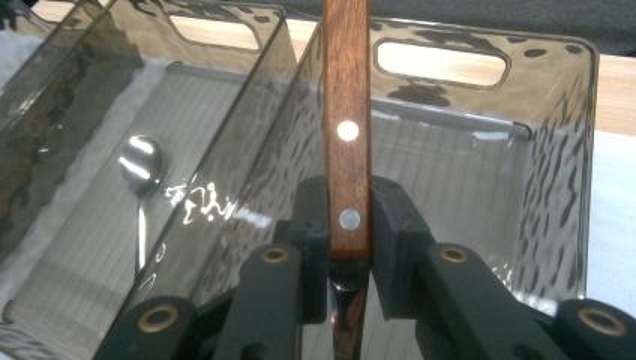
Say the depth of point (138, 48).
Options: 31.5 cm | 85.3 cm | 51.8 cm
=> 31.5 cm
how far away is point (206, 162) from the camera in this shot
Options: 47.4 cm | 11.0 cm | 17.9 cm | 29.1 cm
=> 17.9 cm
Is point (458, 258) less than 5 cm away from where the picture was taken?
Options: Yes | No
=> No
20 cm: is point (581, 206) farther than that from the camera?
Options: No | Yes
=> No
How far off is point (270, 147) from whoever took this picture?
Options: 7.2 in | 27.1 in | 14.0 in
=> 7.2 in
